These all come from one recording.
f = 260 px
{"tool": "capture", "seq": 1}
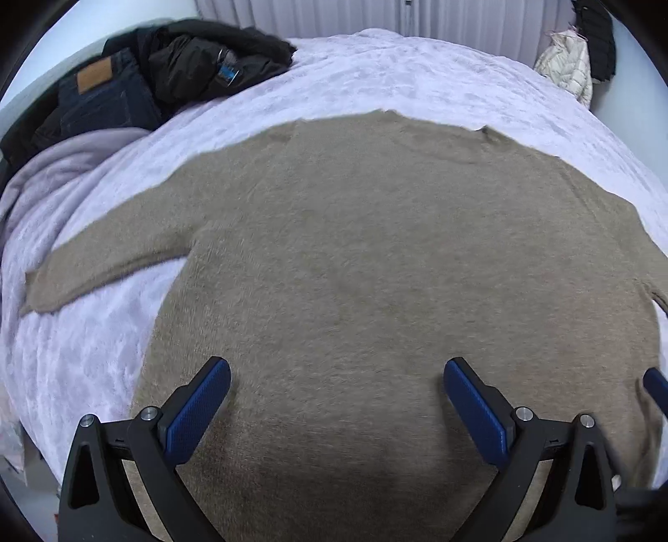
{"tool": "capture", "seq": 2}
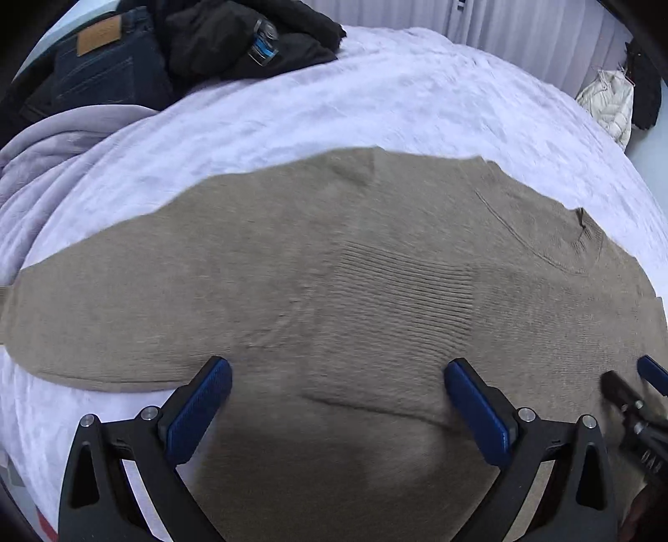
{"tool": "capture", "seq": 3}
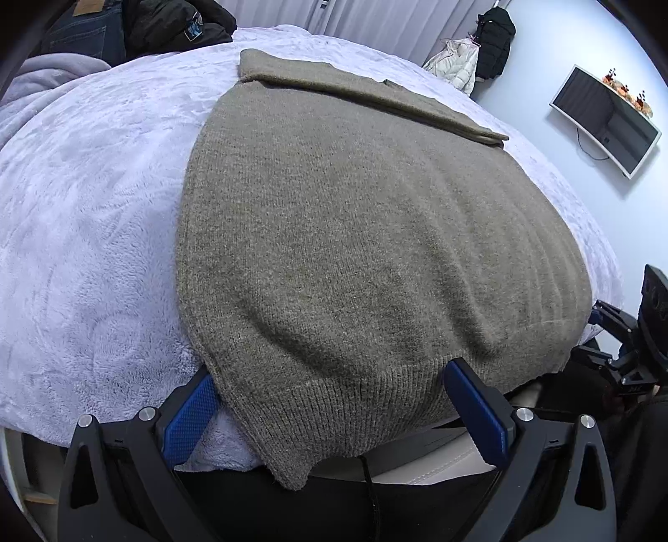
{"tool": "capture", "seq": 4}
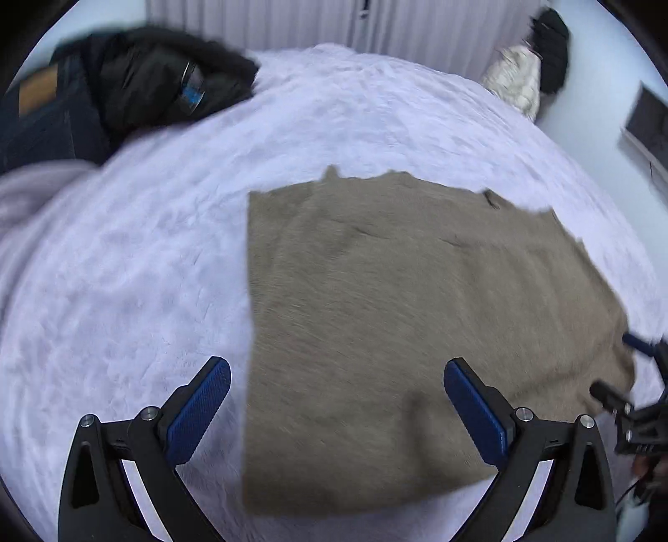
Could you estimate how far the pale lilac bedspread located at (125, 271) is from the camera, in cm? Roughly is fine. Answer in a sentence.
The pale lilac bedspread located at (125, 271) appears at a camera distance of 17cm.
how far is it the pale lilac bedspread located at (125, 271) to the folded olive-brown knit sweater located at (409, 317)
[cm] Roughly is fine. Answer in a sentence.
distance from the pale lilac bedspread located at (125, 271) to the folded olive-brown knit sweater located at (409, 317) is roughly 24cm
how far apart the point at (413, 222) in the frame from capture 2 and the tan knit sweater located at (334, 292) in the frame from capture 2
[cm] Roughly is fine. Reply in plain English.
Straight-line distance, the point at (413, 222) in the frame from capture 2 to the tan knit sweater located at (334, 292) in the frame from capture 2: 6cm.
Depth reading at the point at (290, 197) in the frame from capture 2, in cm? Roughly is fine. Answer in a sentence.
Relative to the camera, the point at (290, 197) in the frame from capture 2 sits at a depth of 15cm.
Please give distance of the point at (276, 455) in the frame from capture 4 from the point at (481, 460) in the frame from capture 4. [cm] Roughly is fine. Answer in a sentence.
The vector from the point at (276, 455) in the frame from capture 4 to the point at (481, 460) in the frame from capture 4 has a length of 13cm.
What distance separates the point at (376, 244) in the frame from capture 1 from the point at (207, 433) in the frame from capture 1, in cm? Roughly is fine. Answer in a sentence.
In the real scene, the point at (376, 244) in the frame from capture 1 and the point at (207, 433) in the frame from capture 1 are separated by 14cm, point to point.
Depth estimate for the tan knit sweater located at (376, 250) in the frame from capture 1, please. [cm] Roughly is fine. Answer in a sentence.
The tan knit sweater located at (376, 250) in the frame from capture 1 lies at roughly 15cm from the camera.
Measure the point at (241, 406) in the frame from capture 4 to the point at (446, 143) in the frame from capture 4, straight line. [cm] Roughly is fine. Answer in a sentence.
The segment joining the point at (241, 406) in the frame from capture 4 and the point at (446, 143) in the frame from capture 4 has a length of 44cm.
